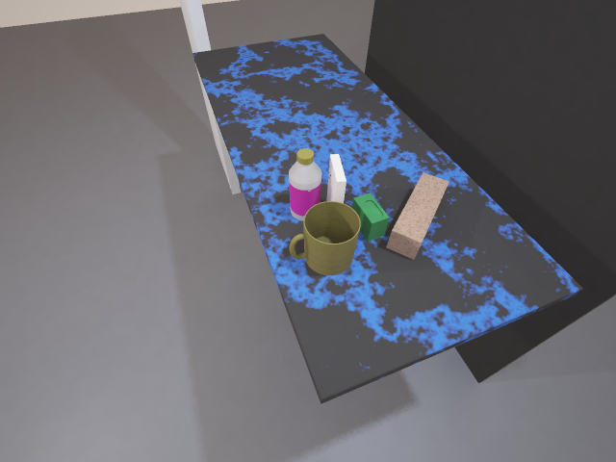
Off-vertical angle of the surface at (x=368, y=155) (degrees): 90
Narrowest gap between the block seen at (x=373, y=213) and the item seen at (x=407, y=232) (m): 0.015
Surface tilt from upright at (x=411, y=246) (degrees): 0
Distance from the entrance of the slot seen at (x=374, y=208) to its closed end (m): 0.003
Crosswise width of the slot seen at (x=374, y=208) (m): 0.019
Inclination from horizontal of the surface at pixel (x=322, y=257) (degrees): 89
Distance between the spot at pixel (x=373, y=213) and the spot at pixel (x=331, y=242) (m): 0.098
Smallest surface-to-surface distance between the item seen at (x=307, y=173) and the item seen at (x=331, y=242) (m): 0.046
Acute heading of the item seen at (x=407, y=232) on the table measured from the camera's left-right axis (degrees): 60
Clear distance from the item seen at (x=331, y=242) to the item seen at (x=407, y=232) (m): 0.066
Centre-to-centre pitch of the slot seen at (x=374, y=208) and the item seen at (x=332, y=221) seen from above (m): 0.110
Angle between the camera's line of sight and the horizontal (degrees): 51
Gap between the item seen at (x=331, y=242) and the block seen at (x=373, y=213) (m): 0.036
